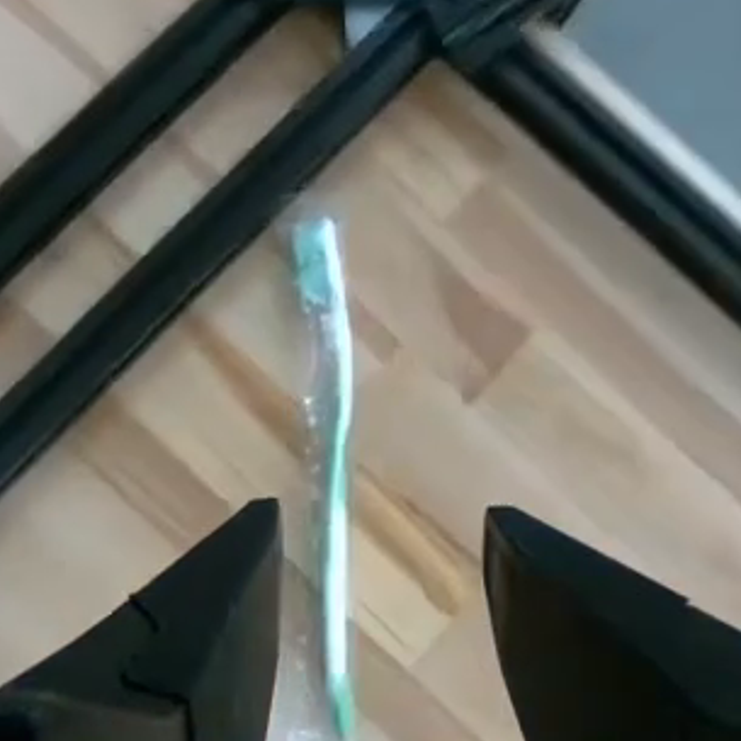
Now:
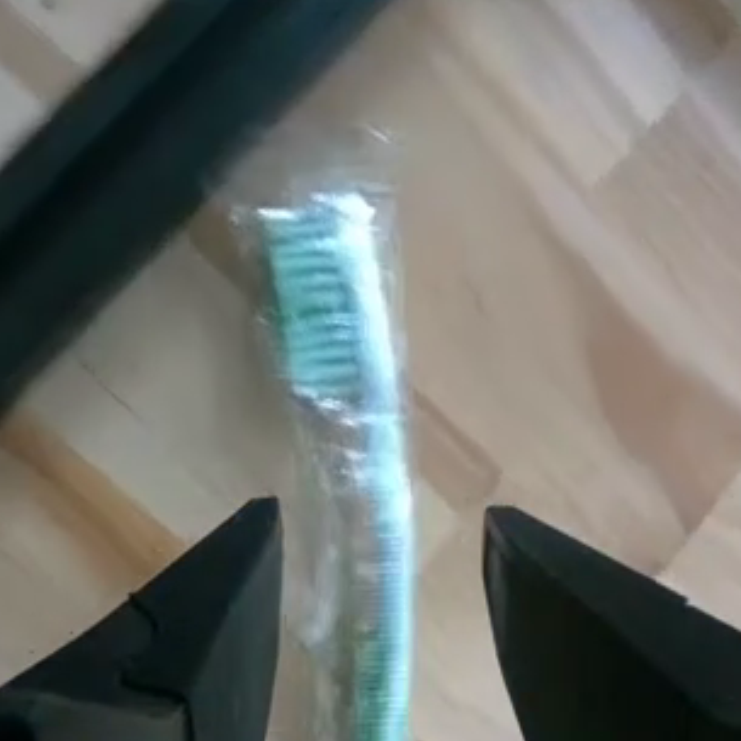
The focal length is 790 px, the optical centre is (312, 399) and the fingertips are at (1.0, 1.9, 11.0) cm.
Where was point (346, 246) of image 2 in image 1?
[322, 237]
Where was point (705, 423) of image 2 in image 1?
[500, 325]
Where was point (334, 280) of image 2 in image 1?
[319, 250]
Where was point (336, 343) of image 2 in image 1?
[319, 275]
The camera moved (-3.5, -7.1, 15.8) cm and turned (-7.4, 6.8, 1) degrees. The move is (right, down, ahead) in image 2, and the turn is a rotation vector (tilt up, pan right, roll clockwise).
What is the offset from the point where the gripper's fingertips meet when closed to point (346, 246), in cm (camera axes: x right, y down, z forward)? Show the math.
In image 1: (322, 237)
Lens distortion: small
With the camera's turn undone = (322, 237) rotated by (7.4, -6.8, -1) degrees = (223, 126)
Disparity in x = 223 - 346 = -123 px
Pixels from centre = 223 - 312 = -89 px
Depth = (focal length · move right - pixels from centre · move ahead) / disparity = (790 · (-3.5) - (-89) · 15.8) / (-123) = (-2765 - (-1406.2)) / (-123) = -1358.8 / (-123) = 11.0 cm
Right of the camera = (x - centre x) · depth / focal length = (346 - 312) · 11.0 / 790 = 0.5 cm
Down from the camera = (y - centre y) · depth / focal length = (246 - 399) · 11.0 / 790 = -2.1 cm
From the fingertips = (right, down, depth) - fingertips = (0.5, -2.1, 11.0) - (1.0, 1.9, 11.0) = (-0.5, -4.0, 0.0) cm
Would closing now pinch that exact spot? no
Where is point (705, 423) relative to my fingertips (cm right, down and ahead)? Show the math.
In image 1: (500, 325)
Lens distortion: small
With the camera's turn undone = (500, 325) rotated by (7.4, -6.8, -1) degrees = (404, 220)
Disparity in x = 404 - 705 = -301 px
Pixels from centre = 404 - 312 = 92 px
Depth = (focal length · move right - pixels from centre · move ahead) / disparity = (790 · (-3.5) - 92 · 15.8) / (-301) = (-2765 - 1453.6) / (-301) = -4218.6 / (-301) = 14.0 cm
Right of the camera = (x - centre x) · depth / focal length = (705 - 312) · 14.0 / 790 = 7.0 cm
Down from the camera = (y - centre y) · depth / focal length = (423 - 399) · 14.0 / 790 = 0.4 cm
From the fingertips = (right, down, depth) - fingertips = (7.0, 0.4, 14.0) - (1.0, 1.9, 11.0) = (6.0, -1.5, 3.0) cm
Would closing now pinch that exact spot? no
